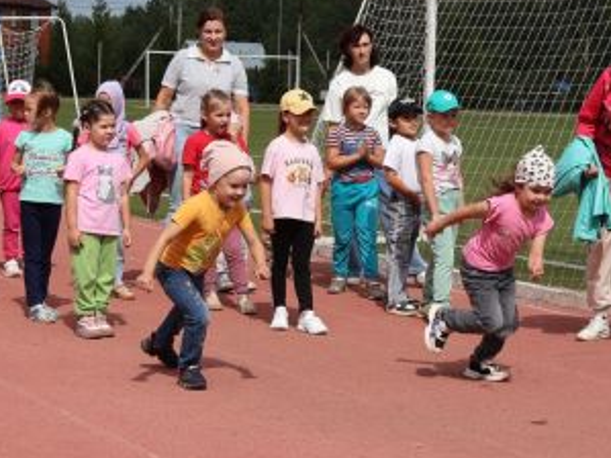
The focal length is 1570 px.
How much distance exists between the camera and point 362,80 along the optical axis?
13.0 metres

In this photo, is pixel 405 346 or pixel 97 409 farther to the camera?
pixel 405 346

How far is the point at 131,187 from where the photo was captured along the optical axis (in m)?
12.4

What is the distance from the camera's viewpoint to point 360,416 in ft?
27.4

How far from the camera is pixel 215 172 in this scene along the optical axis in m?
9.37

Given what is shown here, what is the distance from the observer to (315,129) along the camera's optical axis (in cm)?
1327

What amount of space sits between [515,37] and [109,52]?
61.6 meters

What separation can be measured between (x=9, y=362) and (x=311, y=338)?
223cm

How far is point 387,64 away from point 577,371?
371 inches

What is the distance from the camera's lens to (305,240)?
36.8ft

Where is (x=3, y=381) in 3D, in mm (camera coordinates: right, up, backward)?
(-1737, -876, -9087)

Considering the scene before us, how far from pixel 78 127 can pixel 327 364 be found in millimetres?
3344

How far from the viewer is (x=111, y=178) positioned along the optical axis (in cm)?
1089

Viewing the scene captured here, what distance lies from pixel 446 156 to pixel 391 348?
2.03 metres

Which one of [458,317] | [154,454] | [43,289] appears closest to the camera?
[154,454]

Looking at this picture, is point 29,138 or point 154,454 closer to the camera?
point 154,454

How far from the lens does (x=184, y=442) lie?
25.1 feet

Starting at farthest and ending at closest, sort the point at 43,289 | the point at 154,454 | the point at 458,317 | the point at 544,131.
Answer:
the point at 544,131
the point at 43,289
the point at 458,317
the point at 154,454

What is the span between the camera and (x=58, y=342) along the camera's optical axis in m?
10.5

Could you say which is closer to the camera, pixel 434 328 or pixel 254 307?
pixel 434 328

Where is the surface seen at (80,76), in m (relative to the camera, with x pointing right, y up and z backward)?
(-11.20, 7.56, -79.66)

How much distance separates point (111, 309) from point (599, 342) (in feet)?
12.1

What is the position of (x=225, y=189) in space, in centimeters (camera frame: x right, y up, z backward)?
(-47, 23, -935)
